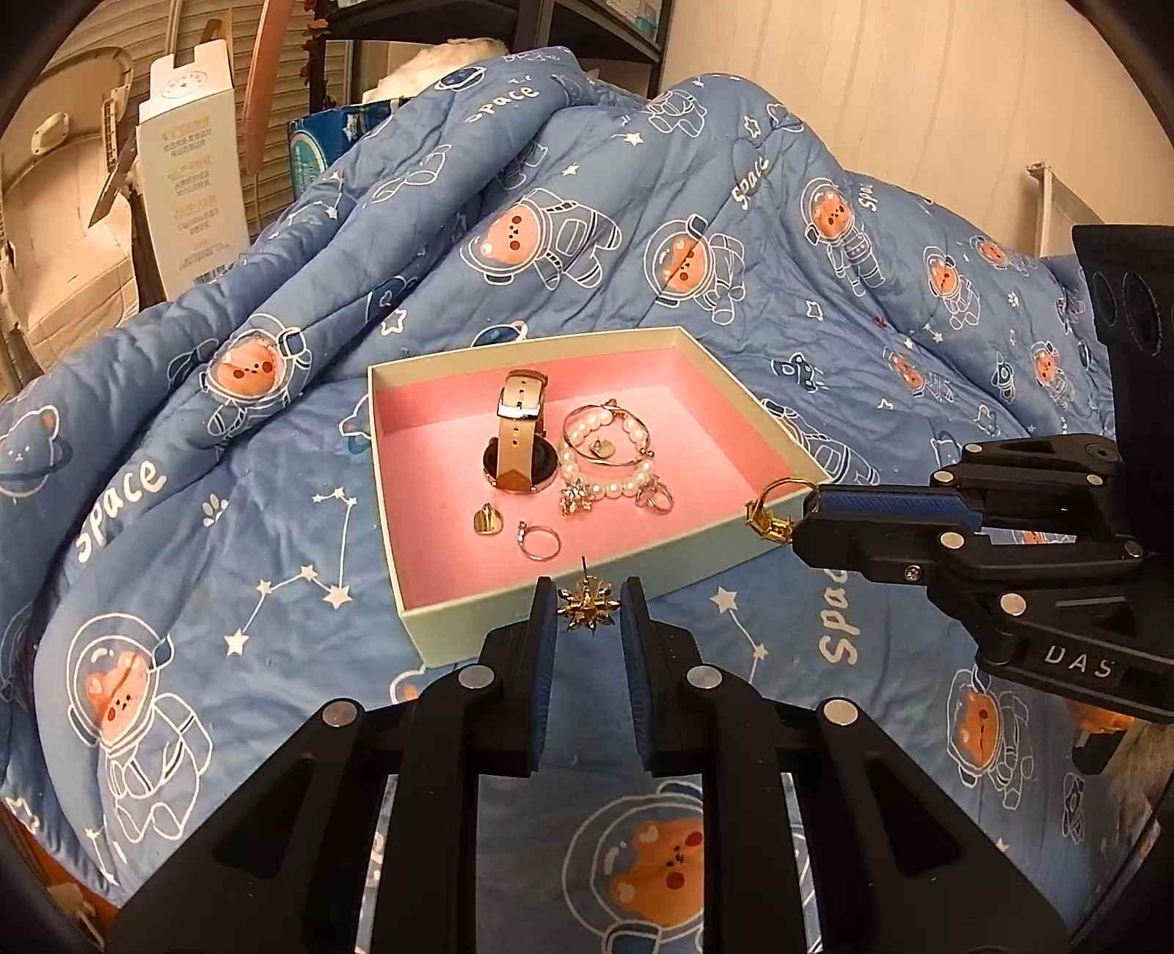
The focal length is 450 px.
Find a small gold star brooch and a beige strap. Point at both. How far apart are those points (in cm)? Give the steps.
Small gold star brooch: pixel (588, 607), depth ~ 11.9 cm
Beige strap: pixel (519, 405), depth ~ 19.6 cm
Gap in the image plane ~ 7.3 cm
Depth gap = 19.6 - 11.9 = 7.7 cm
Straight-line distance = sqrt(gap in the image plane**2 + depth gap**2) = sqrt(7.3**2 + 7.7**2) = 10.6 cm
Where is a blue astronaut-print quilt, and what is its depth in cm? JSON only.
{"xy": [519, 160], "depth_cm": 31.8}
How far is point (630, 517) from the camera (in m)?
0.228
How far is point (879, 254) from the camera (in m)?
0.372
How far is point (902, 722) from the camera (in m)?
0.153
